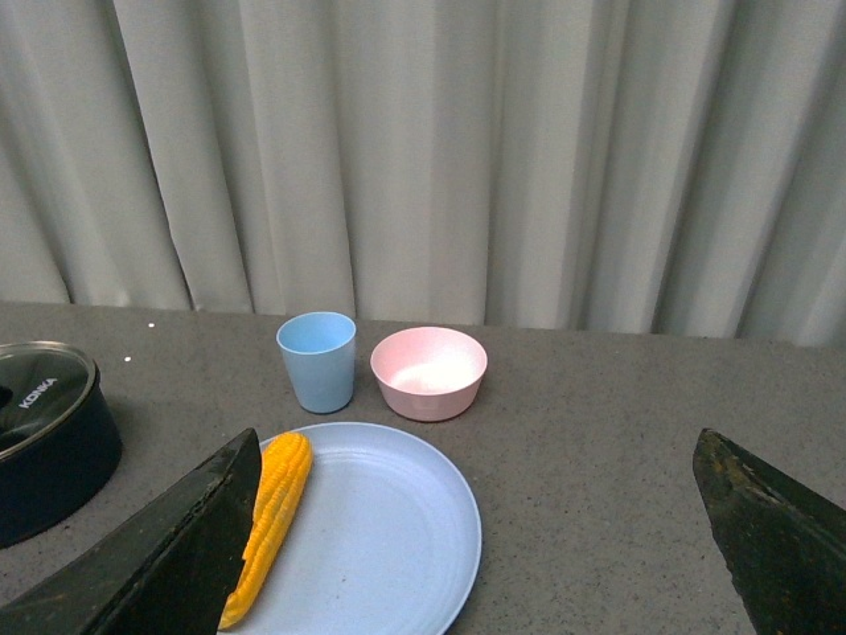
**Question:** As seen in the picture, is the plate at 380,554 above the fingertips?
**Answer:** no

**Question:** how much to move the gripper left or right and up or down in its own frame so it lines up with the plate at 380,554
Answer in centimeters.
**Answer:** left: 4.1, then down: 27.6

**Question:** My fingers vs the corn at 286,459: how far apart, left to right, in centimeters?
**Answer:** left: 11.9

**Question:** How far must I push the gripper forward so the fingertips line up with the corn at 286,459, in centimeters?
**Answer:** 23.5

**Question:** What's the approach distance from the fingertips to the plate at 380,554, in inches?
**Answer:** 7.0

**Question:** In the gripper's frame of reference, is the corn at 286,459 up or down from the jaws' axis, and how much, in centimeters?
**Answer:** down: 23.7

